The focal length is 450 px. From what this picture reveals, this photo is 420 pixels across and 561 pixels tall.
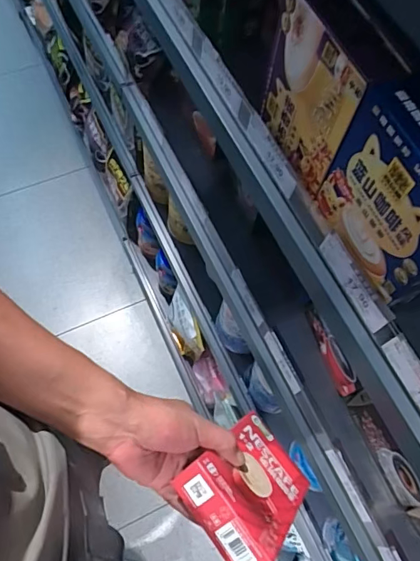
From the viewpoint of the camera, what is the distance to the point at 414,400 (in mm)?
402

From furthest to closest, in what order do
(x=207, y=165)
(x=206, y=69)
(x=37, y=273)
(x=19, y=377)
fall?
(x=37, y=273)
(x=207, y=165)
(x=206, y=69)
(x=19, y=377)

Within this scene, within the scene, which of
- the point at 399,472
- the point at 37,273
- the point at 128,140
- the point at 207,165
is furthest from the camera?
the point at 37,273

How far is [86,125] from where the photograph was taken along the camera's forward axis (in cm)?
146.6

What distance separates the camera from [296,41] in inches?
15.51

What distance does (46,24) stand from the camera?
164.8 centimetres

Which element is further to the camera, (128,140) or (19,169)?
(19,169)

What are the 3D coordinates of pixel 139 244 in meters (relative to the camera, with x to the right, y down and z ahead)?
(-0.218, -0.110, 1.388)

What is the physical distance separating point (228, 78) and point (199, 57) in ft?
0.234

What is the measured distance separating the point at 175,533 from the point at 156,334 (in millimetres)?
562

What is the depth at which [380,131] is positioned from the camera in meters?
0.338

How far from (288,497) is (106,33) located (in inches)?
35.68

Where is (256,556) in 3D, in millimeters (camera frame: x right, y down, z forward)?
(37, 220, 363)

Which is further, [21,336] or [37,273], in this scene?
[37,273]

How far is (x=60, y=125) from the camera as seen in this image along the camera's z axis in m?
1.657

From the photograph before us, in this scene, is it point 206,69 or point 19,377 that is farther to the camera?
point 206,69

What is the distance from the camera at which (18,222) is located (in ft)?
5.210

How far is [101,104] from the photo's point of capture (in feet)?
4.255

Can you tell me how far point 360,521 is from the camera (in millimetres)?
621

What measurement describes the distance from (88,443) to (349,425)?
1.474 feet

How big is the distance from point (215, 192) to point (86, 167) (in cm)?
93.6

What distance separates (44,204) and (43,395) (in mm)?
1371

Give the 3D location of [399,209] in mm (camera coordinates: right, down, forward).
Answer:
(143, -54, 347)
